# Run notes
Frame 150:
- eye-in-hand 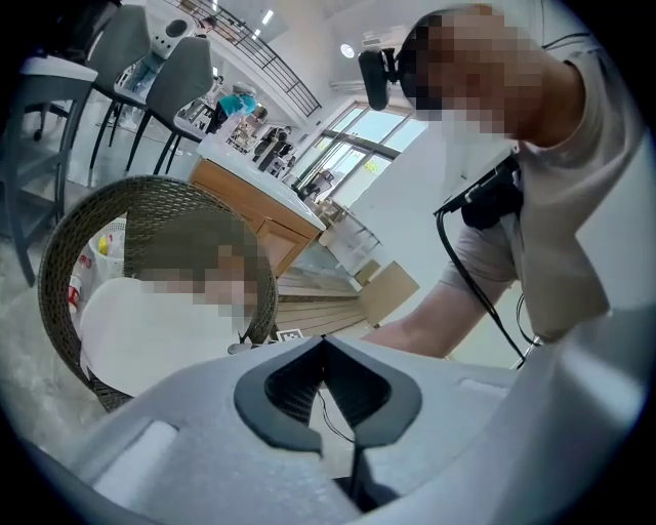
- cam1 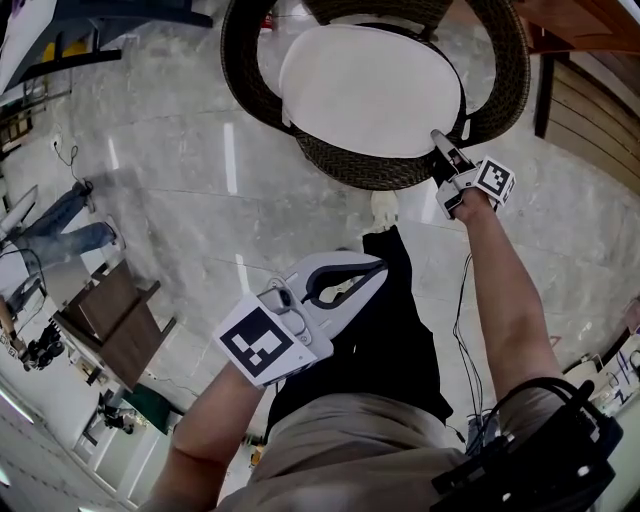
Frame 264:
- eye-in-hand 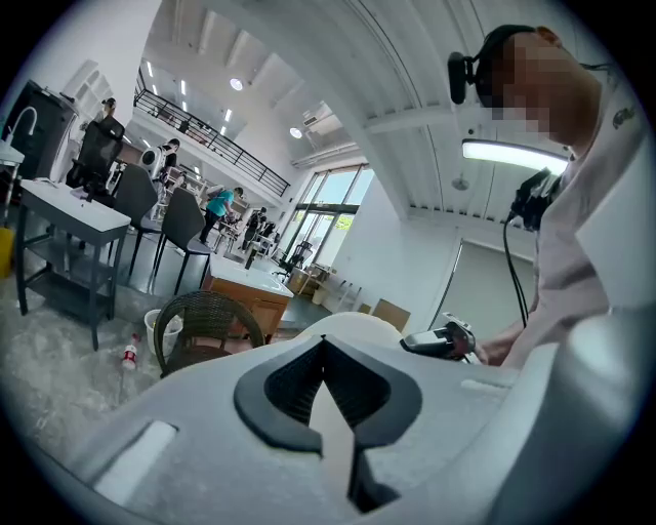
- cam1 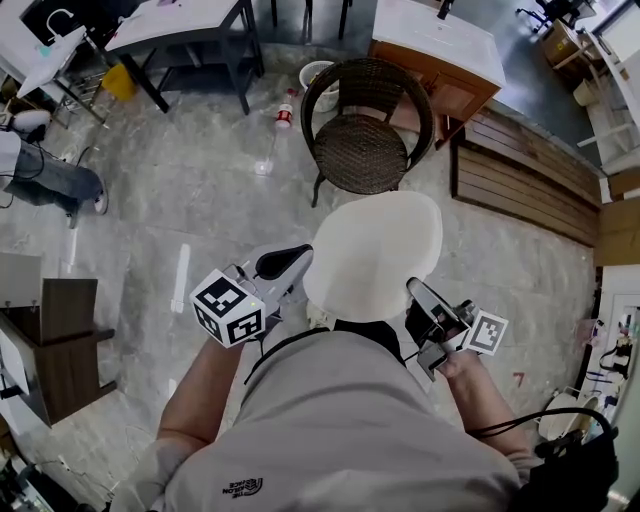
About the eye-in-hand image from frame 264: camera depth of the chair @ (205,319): 0.69 metres
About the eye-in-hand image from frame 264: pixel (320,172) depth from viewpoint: 6.24 metres
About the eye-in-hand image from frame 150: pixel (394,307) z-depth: 2.26 metres
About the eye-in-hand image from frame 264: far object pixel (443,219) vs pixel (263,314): Pixel (443,219)
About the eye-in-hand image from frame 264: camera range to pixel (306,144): 6.27 metres
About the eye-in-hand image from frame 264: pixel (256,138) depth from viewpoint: 5.20 metres
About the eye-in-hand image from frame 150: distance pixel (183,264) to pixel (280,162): 5.07 metres
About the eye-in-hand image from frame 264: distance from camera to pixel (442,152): 1.36 metres
